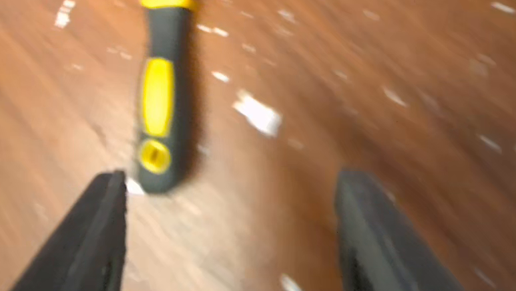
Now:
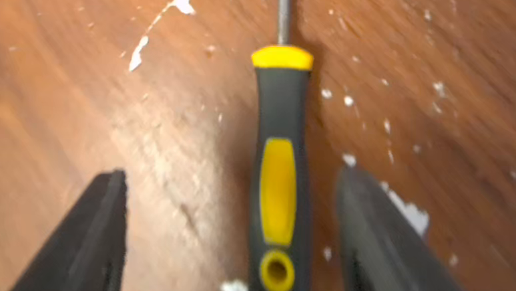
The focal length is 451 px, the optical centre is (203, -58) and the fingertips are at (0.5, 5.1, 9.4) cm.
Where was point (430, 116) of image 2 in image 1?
[279, 37]
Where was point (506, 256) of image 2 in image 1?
[333, 136]
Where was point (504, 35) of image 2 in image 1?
out of view
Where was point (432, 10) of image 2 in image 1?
out of view
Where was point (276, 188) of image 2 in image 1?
[155, 94]
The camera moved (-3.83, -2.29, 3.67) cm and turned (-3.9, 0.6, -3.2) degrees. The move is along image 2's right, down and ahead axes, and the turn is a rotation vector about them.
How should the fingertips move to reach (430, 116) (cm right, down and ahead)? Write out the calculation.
In image 1: (279, 37)
Lens distortion: small
With the camera's turn undone = (279, 37) rotated by (3.9, -0.6, 3.2) degrees = (269, 9)
Disparity in x = 269 − 430 = -161 px
Pixels from centre = 269 − 203 = 66 px
Depth = (focal length × move right − pixels from centre × move ahead) / disparity = (451 × (-3.83) − 66 × 3.67) / (-161) = (-1727.33 − 242.22) / (-161) = -1969.55 / (-161) = 12.2 cm
Right of the camera ≈ 6.1 cm
Down from the camera ≈ 4.4 cm
From the fingertips = (right, down, depth) − fingertips = (6.1, 4.4, 12.2) − (0.5, 5.1, 9.4) = (5.6, -0.7, 2.8) cm
Between the fingers? no
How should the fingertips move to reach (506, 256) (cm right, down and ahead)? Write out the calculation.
In image 1: (333, 136)
Lens distortion: small
With the camera's turn undone = (333, 136) rotated by (3.9, -0.6, 3.2) degrees = (315, 107)
Disparity in x = 315 − 506 = -191 px
Pixels from centre = 315 − 203 = 112 px
Depth = (focal length × move right − pixels from centre × move ahead) / disparity = (451 × (-3.83) − 112 × 3.67) / (-191) = (-1727.33 − 411.04) / (-191) = -2138.37 / (-191) = 11.2 cm
Right of the camera ≈ 7.5 cm
Down from the camera ≈ 7.3 cm
From the fingertips = (right, down, depth) − fingertips = (7.5, 7.3, 11.2) − (0.5, 5.1, 9.4) = (7.0, 2.2, 1.8) cm
Between the fingers? no
